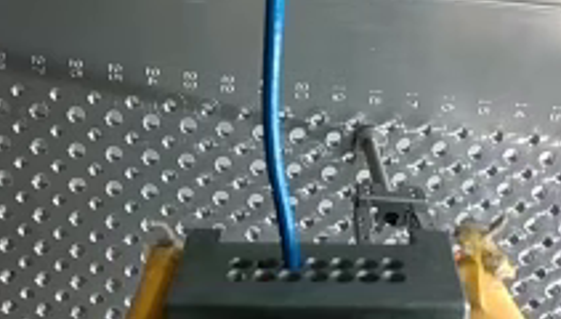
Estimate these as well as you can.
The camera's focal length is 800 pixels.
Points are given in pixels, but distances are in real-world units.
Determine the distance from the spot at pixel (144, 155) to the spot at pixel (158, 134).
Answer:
0.016 meters
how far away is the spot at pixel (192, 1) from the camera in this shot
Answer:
0.448 meters
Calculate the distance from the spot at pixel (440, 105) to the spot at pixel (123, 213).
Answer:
0.197 meters
